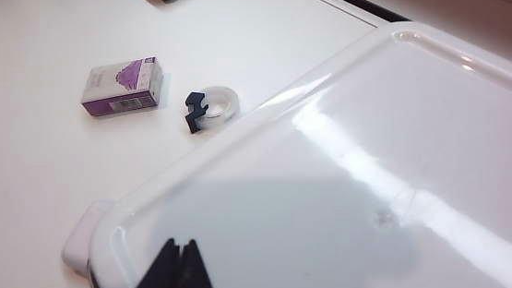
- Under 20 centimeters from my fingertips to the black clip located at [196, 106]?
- no
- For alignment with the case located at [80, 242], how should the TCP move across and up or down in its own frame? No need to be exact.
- left 4 inches / down 7 inches
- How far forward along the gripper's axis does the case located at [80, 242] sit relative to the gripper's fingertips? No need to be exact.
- 6 inches
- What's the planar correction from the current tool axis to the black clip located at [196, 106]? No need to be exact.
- left 1 inch; down 5 inches
